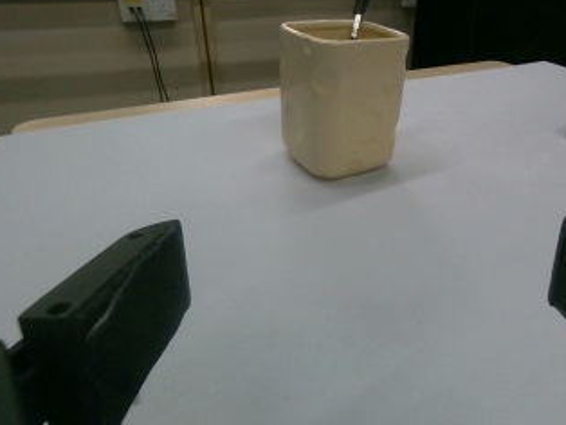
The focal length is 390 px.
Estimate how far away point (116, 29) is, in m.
1.23
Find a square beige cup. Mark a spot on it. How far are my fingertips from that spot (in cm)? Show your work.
Where the fingertips would meet: pixel (363, 234), depth ≈ 11.4 cm
Square beige cup: pixel (341, 72), depth ≈ 26.6 cm
Forward = object depth − fingertip depth = 26.6 − 11.4 = 15.2 cm
Right of the fingertips ≈ -0.2 cm
Down from the fingertips ≈ -10.0 cm
Distance = √(forward² + right² + down²) = √(15.2² + (-0.2)² + (-10.0)²) = 18.2 cm
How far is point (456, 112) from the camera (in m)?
0.47
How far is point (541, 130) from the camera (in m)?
0.43
